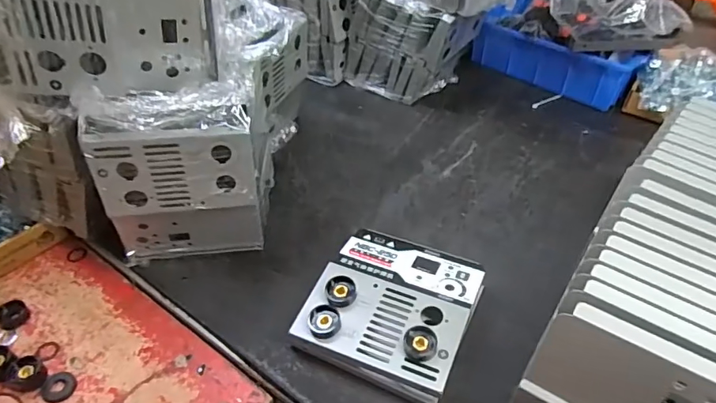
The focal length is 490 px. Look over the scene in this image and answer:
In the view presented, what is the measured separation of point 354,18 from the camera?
849 mm

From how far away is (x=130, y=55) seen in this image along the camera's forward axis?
479 millimetres

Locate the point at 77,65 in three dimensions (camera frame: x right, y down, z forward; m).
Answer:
(-0.262, -0.125, 0.468)

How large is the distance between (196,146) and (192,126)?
23mm

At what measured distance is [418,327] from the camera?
44.9 centimetres

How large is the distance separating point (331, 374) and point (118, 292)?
28.2 cm

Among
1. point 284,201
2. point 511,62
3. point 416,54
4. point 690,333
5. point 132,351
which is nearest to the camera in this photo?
point 690,333

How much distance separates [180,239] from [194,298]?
73 millimetres

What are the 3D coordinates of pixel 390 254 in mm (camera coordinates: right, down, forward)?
(37, 61, 541)

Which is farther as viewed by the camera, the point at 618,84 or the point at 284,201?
the point at 618,84

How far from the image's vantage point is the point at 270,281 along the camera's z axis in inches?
22.20

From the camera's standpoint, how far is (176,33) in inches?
19.42

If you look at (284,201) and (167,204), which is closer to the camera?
(167,204)

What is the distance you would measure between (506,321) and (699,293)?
19.2 centimetres

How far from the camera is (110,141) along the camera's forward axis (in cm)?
46.9

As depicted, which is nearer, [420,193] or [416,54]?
[420,193]

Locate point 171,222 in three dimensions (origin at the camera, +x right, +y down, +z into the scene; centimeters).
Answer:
(-21.0, 2.5, 55.1)

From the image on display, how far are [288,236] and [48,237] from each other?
29.8cm

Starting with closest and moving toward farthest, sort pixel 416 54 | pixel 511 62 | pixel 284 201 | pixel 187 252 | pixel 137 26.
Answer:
pixel 137 26 < pixel 187 252 < pixel 284 201 < pixel 416 54 < pixel 511 62

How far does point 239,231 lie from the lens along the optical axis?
591mm

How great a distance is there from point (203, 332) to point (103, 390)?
0.359 feet

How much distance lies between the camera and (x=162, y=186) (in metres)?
0.514

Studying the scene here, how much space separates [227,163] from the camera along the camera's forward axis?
1.673ft
